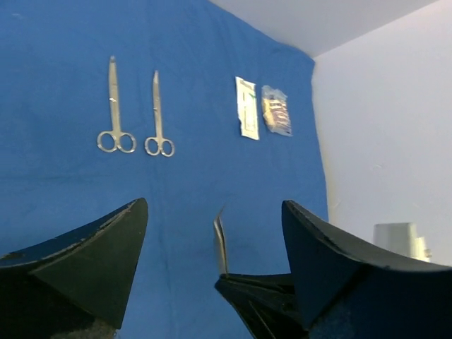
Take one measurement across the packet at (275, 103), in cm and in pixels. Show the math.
Actual size ≈ 10.8 cm
Edges: (273, 88), (279, 133)
Size in pixels = sqrt((279 - 273)^2 + (133 - 88)^2) = 45 px
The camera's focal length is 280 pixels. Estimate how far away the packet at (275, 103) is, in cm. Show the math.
Distance = focal length * actual size / size in pixels = 280 * 10.8 / 45 = 67.2 cm
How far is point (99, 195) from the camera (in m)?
0.349
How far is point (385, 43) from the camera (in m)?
0.720
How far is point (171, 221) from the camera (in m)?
0.418
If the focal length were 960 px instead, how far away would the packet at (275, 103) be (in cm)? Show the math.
Distance = focal length * actual size / size in pixels = 960 * 10.8 / 45 = 230.4 cm
